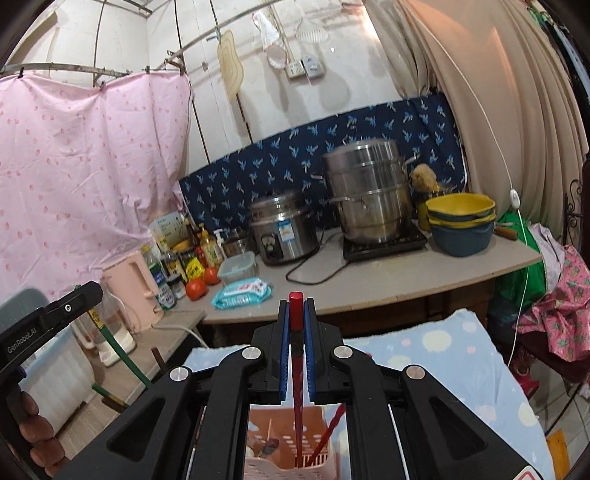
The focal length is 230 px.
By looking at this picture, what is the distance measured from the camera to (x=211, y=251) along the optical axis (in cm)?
106.0

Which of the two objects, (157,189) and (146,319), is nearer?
(146,319)

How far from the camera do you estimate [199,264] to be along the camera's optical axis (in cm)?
98.4

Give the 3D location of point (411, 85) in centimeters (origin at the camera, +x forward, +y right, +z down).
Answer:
(83.0, 54.6, -74.4)

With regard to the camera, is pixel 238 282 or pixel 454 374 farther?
pixel 238 282

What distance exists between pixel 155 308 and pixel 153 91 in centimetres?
109.2

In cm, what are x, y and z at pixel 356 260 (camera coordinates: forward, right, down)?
(74.9, 20.3, 6.8)

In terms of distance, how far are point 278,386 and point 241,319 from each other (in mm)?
610

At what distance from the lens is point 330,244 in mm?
972

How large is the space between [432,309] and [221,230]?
105.2 cm

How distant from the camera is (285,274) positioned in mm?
817

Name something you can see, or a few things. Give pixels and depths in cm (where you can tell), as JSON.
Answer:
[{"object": "light blue dotted cloth", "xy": [447, 358], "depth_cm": 31.2}, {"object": "red chopstick", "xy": [297, 392]}]

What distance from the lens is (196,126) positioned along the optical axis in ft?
3.850

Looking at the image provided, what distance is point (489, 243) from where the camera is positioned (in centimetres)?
56.4

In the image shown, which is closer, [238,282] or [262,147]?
[238,282]

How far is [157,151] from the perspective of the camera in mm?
977

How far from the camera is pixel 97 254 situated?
66.1 centimetres

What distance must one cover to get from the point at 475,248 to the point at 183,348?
88.9 centimetres
